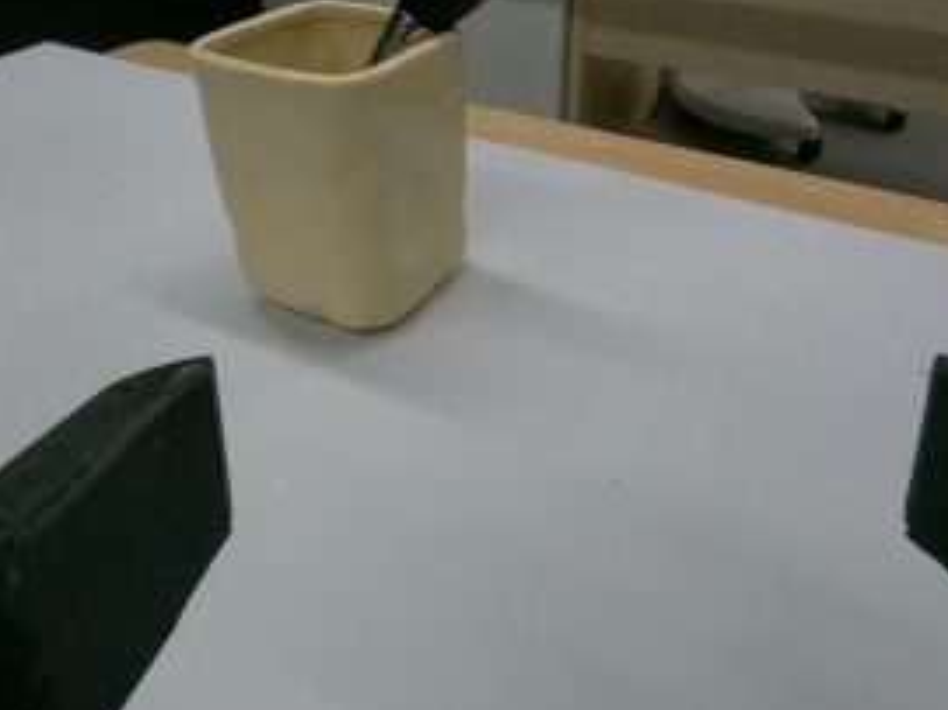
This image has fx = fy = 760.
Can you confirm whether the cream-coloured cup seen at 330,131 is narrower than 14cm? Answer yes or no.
yes
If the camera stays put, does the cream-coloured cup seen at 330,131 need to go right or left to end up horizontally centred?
right
